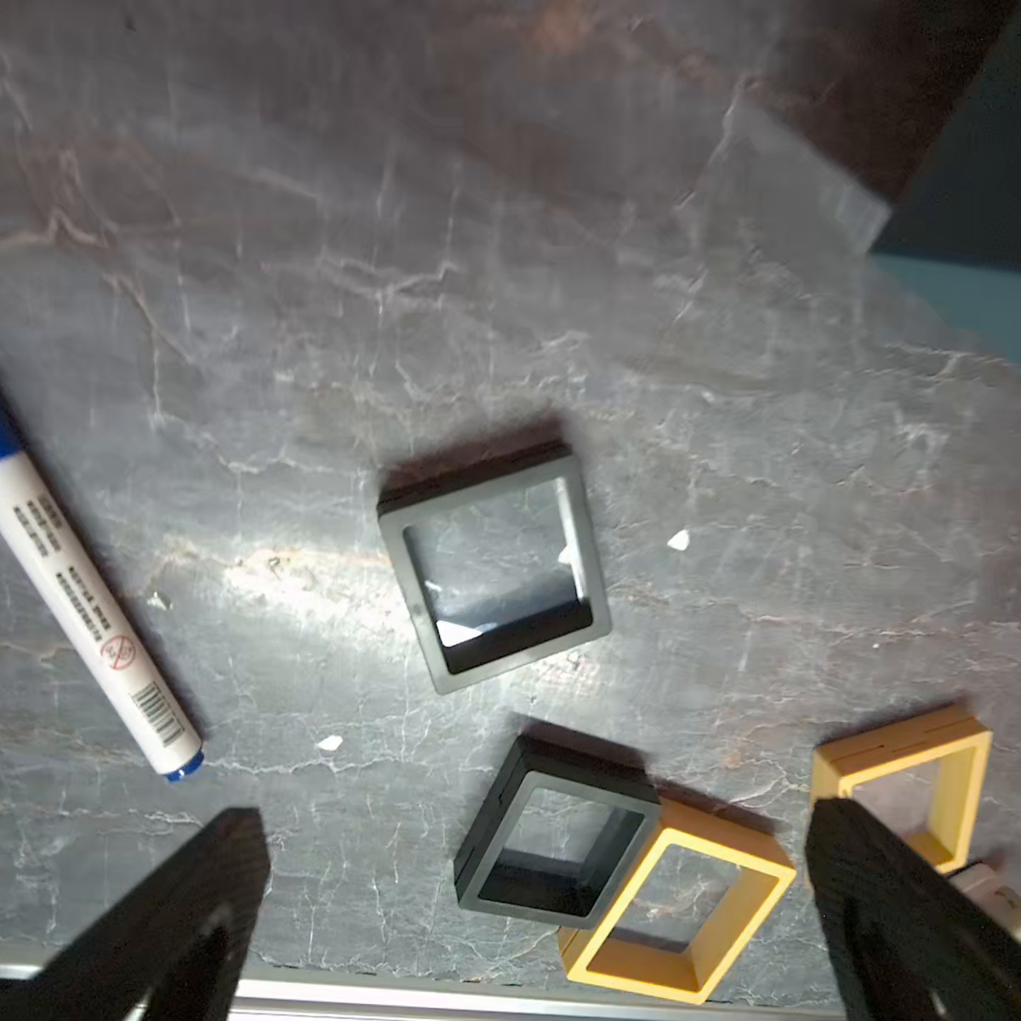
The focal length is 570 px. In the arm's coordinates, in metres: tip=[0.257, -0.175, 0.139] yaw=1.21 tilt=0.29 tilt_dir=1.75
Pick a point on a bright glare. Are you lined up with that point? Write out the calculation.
Bright glare: pixel (293, 574)
Spot straight below the gripper: (452, 539)
Gap right in the picture ≈ -0.056 m
Gap up in the picture ≈ -0.007 m
Picture right, in the arm's axes = (cos(yaw), sin(yaw)) = (cos(1.21), sin(1.21)) = (0.353, 0.936)
Picture up, in the arm's axes = (-sin(yaw), cos(yaw)) = (-0.936, 0.353)
Move = gap right · picture right + gap up · picture up = -0.056 · (0.353, 0.936) + (-0.007) · (-0.936, 0.353) = (-0.013, -0.055) m
Goal = tip + move = (0.257, -0.175) + (-0.013, -0.055) = (0.244, -0.230) m
Distance to move = √((-0.013)² + (-0.055)²) = 0.057 m
Lined up (within 0.02 m)? 0.057 ≥ 0.02, so no
